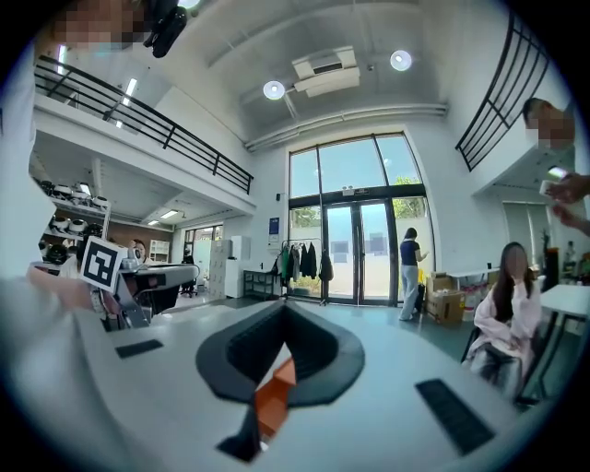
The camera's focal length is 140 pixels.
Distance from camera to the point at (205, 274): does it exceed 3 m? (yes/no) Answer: yes
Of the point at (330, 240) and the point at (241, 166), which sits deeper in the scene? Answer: point at (241, 166)
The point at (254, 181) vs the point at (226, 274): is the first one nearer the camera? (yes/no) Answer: no
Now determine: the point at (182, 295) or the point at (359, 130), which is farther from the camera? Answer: point at (182, 295)
